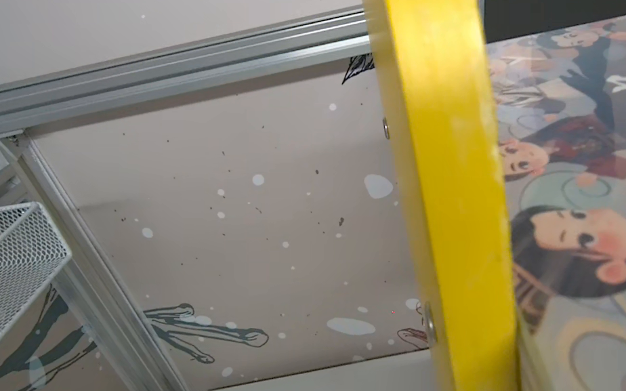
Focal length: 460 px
For pixel column 237, row 62 versus pixel column 550, row 212, the deeper object is pixel column 237, row 62.
A straight line from pixel column 550, row 212 to pixel column 269, row 357 would be 61.1 cm long.
Pixel column 169, row 159 appears at a camera distance of 53.0 cm.
Measured from the camera, pixel column 88, row 297 is 59.0 cm away.
The depth at pixel column 287, row 232 is 56.4 cm.
The distance between the lens and pixel column 269, row 357 is 66.1 cm.
The camera is separated from pixel column 291, row 157 by 51.8 cm.
